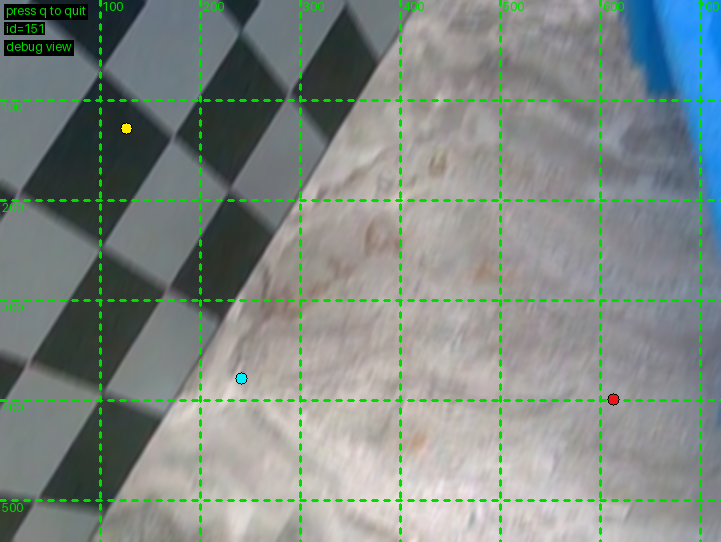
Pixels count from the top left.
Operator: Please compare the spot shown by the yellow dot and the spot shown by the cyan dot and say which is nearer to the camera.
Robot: The spot shown by the yellow dot.
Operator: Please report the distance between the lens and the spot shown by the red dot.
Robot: 29.4 centimeters.
